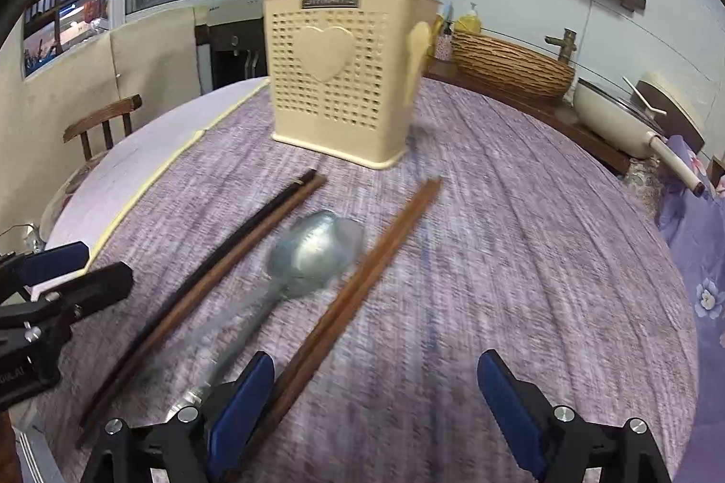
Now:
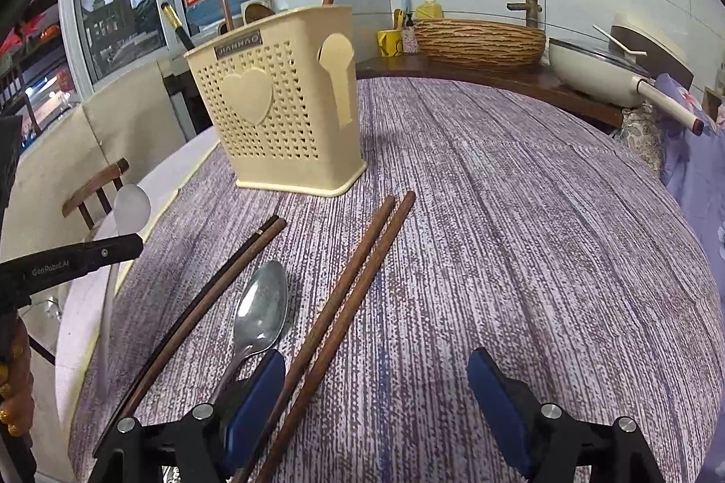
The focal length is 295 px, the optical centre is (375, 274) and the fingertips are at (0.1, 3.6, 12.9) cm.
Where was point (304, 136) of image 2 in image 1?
[367, 105]
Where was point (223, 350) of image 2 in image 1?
[255, 290]
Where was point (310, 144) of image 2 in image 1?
[371, 114]
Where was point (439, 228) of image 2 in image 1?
[477, 219]
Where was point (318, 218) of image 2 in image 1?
[362, 185]
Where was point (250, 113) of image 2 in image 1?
[317, 69]
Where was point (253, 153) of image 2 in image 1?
[303, 110]
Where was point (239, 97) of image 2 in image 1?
[312, 50]
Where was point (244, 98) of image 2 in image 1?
[317, 52]
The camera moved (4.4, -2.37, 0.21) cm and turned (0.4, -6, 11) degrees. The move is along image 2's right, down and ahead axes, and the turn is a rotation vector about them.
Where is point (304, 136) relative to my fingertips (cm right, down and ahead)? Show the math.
Same point in image 1: (367, 105)
Lens distortion: significant, but it mostly cancels in the depth
With the camera's turn undone = (367, 105) rotated by (-0.4, 6, -11) degrees = (366, 110)
Parallax in x = 366 - 304 = 62 px
Pixels from centre = 366 - 375 = -9 px
Depth = (focal length · move right - pixels from centre · move ahead) / parallax = (295 · 4.4 - (-9) · 0.21) / 62 = (1298 - (-1.89)) / 62 = 1299.89 / 62 = 21.0 cm
Right of the camera ≈ -5.6 cm
Down from the camera ≈ -10.9 cm
Offset = (right, down, depth) - fingertips = (-5.6, -10.9, 21.0) - (0.1, 3.6, 12.9) = (-5.7, -14.5, 8.1) cm
Would the fingertips close on that exact spot? no
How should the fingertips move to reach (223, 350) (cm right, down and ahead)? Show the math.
Same point in image 1: (255, 290)
Lens distortion: too large to triangulate
Depth by eye ≈ 15.2 cm
Right of the camera ≈ -8.9 cm
Down from the camera ≈ 4.5 cm
Offset = (right, down, depth) - fingertips = (-8.9, 4.5, 15.2) - (0.1, 3.6, 12.9) = (-9.0, 0.9, 2.3) cm
Would the fingertips close on that exact spot? no
